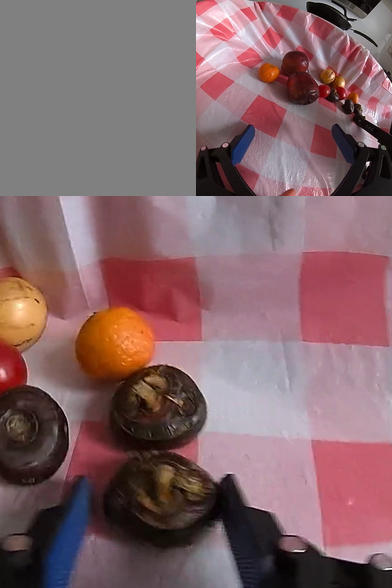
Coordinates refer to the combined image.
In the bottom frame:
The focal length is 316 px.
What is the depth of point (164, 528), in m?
0.103
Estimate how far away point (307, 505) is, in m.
0.121
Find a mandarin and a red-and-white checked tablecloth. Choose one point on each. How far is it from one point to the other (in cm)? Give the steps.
Mandarin: at (114, 343), depth: about 13.9 cm
Red-and-white checked tablecloth: at (347, 307), depth: about 14.5 cm
Difference across the image: about 12.8 cm
Depth difference = 14.5 - 13.9 = 0.6 cm
Straight-line distance = sqrt(difference across the image^2 + depth difference^2) = sqrt(12.8^2 + 0.6^2) = 12.8 cm
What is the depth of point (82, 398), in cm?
15.9
